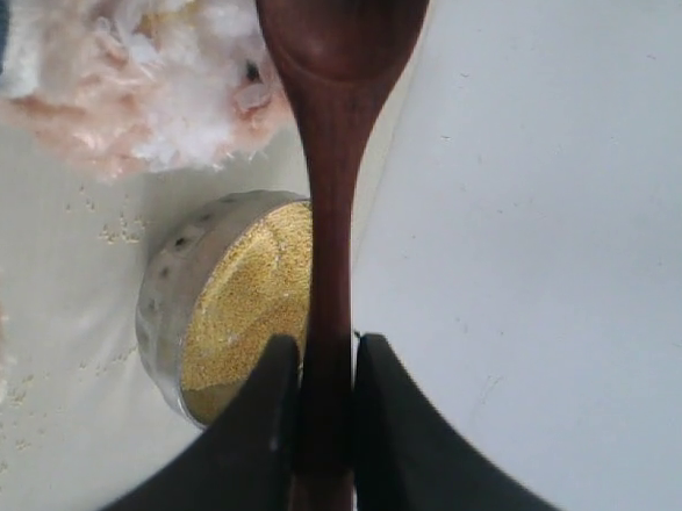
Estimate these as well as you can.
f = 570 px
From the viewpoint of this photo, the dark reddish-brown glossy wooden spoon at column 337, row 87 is 10.9 cm away.
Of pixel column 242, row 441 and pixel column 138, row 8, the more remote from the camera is pixel column 138, row 8.
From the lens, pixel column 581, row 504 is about 45.7 cm away.
